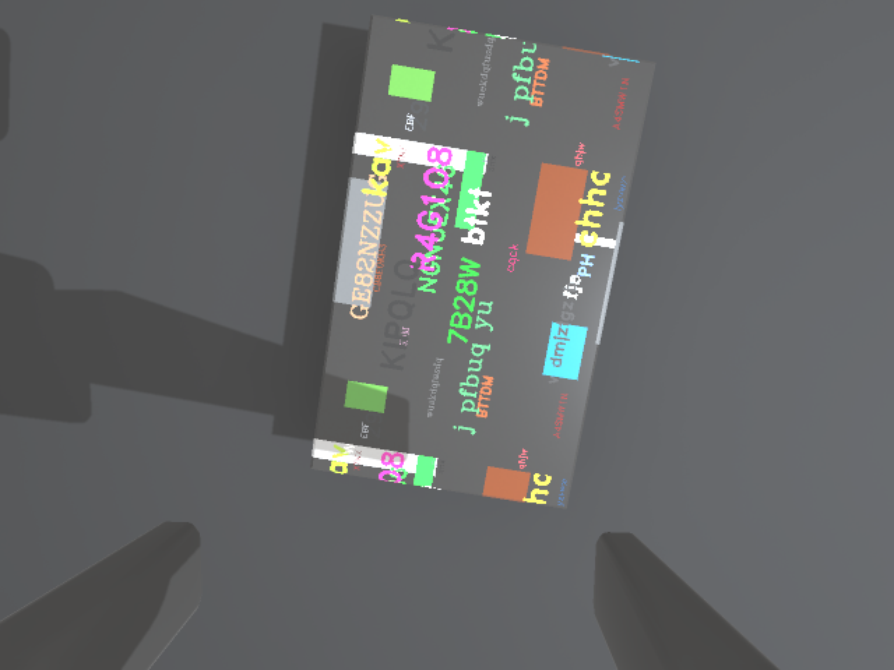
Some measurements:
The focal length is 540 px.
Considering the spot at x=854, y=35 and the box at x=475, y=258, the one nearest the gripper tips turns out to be the box.
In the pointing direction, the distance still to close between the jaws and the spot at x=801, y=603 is eight centimetres.
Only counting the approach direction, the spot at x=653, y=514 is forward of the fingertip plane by eight centimetres.
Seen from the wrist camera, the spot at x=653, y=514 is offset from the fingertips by seven centimetres to the right.
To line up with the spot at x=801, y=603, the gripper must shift right.
